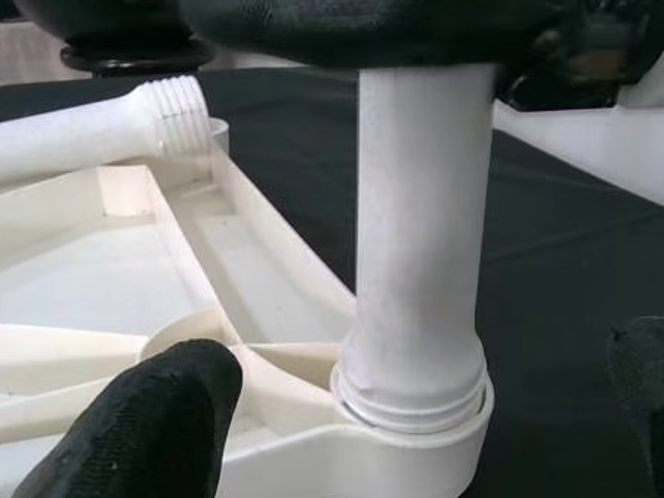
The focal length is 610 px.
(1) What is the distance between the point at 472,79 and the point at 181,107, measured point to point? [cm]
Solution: 29.9
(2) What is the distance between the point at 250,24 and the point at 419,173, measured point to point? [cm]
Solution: 5.4
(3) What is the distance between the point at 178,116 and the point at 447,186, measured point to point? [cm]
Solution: 29.0
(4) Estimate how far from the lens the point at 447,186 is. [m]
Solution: 0.153
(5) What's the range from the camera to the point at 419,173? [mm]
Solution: 151
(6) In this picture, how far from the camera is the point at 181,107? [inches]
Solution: 15.9
